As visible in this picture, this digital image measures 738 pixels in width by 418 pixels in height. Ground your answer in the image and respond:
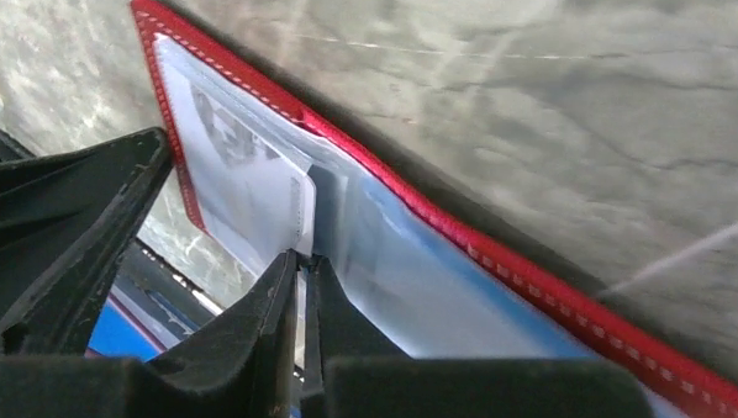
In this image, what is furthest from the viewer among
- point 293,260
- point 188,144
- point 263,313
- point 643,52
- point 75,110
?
point 75,110

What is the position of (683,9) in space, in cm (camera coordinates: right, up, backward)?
(3.6, 2.3, -6.4)

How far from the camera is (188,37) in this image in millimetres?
124

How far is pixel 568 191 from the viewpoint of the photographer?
9.1 centimetres

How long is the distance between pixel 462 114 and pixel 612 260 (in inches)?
1.41

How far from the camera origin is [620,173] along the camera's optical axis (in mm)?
83

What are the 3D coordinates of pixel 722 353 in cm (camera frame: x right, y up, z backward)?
(5.8, -2.4, -9.4)

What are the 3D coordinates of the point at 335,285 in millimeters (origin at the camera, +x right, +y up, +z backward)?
(-8, -16, -115)

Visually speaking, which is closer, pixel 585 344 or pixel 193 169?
pixel 585 344

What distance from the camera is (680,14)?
2.55 inches

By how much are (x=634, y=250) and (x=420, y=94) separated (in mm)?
44

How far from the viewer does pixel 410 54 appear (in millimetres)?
92

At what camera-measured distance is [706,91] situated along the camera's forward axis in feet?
0.225

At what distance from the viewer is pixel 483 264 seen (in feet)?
0.357

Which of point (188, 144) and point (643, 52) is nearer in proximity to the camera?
point (643, 52)

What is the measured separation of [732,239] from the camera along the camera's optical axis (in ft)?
0.261

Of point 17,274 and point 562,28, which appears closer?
point 562,28

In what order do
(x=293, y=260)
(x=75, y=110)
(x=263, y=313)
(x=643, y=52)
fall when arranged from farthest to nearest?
(x=75, y=110) → (x=293, y=260) → (x=263, y=313) → (x=643, y=52)

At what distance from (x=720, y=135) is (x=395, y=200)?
58mm

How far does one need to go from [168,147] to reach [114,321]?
0.452 metres

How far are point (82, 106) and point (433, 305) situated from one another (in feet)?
0.588

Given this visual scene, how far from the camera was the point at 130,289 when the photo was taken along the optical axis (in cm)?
39.8

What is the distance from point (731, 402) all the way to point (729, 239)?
3.1 centimetres
